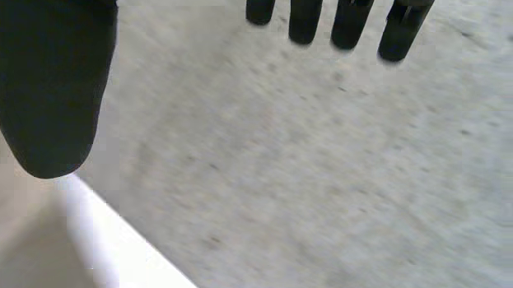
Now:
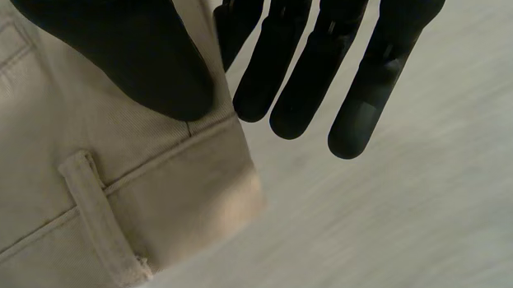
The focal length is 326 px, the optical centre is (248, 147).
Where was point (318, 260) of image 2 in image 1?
[384, 189]
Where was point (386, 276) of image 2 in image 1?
[463, 180]
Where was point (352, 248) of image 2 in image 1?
[416, 163]
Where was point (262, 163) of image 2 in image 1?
[292, 100]
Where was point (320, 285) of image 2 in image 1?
[395, 216]
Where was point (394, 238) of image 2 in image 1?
[458, 136]
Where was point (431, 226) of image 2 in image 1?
[495, 109]
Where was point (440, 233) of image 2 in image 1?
[508, 113]
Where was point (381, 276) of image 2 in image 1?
[458, 182]
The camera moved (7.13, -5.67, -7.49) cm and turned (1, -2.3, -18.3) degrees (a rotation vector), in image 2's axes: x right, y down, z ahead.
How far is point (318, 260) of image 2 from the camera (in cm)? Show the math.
Same point in image 1: (384, 189)
Lens distortion: small
Without the rotation = (384, 189) rotated by (-1, 2.3, 18.3) degrees = (378, 239)
Disparity in x = 378 - 318 = 60 px
Pixels from centre = 378 - 248 = 130 px
Depth = (focal length × move right - pixels from centre × move ahead) / disparity = (326 × 7.13 - 130 × (-7.49)) / 60 = (2324.38 - (-973.7)) / 60 = 3298.08 / 60 = 55.0 cm
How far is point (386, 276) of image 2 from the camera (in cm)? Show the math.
Same point in image 1: (463, 180)
Lens distortion: small
Without the rotation = (463, 180) rotated by (-1, 2.3, 18.3) degrees = (460, 257)
Disparity in x = 460 - 386 = 74 px
Pixels from centre = 460 - 248 = 212 px
Depth = (focal length × move right - pixels from centre × move ahead) / disparity = (326 × 7.13 - 212 × (-7.49)) / 74 = (2324.38 - (-1587.88)) / 74 = 3912.26 / 74 = 52.9 cm
